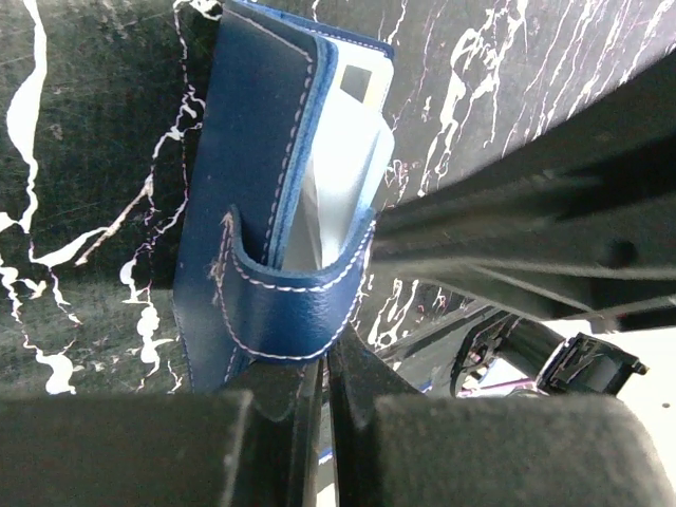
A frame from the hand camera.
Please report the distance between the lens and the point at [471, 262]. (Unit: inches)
5.5 in.
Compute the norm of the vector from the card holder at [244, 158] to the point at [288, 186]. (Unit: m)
They're about 0.024 m apart.
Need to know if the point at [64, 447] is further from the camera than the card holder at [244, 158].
no
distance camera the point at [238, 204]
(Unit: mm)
Looks like 116 mm.
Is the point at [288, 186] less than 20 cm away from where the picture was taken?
yes
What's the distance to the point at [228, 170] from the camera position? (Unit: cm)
I'd say 12.2 cm.
